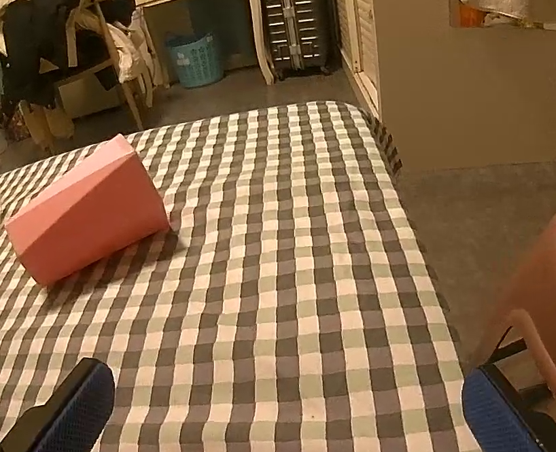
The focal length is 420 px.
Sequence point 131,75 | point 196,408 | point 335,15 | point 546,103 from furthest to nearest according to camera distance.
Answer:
point 335,15 → point 131,75 → point 546,103 → point 196,408

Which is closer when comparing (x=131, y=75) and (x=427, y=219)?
(x=427, y=219)

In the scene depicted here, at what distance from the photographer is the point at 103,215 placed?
23.3 centimetres

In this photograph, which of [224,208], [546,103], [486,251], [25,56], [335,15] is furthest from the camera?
[335,15]

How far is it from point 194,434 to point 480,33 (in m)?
1.147

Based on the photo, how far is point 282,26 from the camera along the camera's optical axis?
1.997 m

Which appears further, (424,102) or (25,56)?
(25,56)

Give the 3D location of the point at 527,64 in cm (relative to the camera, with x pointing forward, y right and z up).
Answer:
(97.7, 70.4, 46.9)

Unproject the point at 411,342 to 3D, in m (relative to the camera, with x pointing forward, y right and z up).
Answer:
(0.164, 0.055, -0.048)

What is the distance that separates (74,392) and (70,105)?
8.342 ft

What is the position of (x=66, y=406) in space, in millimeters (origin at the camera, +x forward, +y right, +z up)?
(80, -48, -40)

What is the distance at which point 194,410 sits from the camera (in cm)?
15.7

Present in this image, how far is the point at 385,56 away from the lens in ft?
3.304

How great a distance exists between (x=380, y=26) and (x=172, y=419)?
1.038 metres

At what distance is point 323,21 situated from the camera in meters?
2.013

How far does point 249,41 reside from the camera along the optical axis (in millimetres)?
2329

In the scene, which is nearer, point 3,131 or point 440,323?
point 440,323

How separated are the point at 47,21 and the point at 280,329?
5.145ft

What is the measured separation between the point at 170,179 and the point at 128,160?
0.304 feet

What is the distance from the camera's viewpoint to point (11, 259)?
0.280 metres

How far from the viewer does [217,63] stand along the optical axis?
2333 millimetres

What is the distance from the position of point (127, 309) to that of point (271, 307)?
0.081 meters

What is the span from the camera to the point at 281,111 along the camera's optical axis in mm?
395
